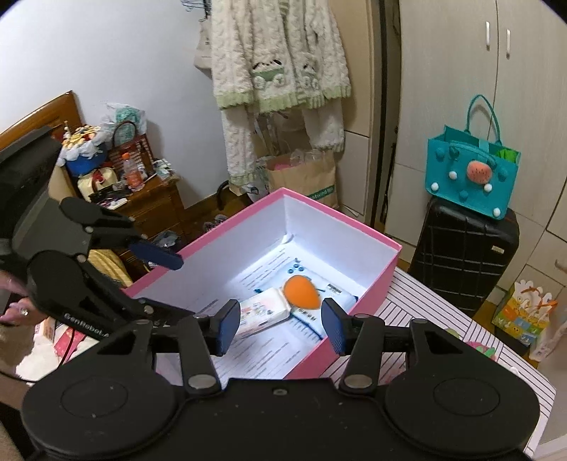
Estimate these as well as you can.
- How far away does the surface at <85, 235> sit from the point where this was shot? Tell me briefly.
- The estimated depth of the surface at <85, 235> from the camera is 163 millimeters.
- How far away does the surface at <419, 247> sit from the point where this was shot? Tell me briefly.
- The estimated depth of the surface at <419, 247> from the camera is 838 millimeters.
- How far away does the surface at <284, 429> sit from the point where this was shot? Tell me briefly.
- The estimated depth of the surface at <284, 429> from the camera is 45 millimeters.
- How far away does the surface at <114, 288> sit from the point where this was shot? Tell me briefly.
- The estimated depth of the surface at <114, 288> from the camera is 149 millimeters.
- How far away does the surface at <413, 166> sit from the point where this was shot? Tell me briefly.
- The estimated depth of the surface at <413, 166> from the camera is 890 millimeters.
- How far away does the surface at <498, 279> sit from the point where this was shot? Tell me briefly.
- The estimated depth of the surface at <498, 279> from the camera is 661 millimeters.
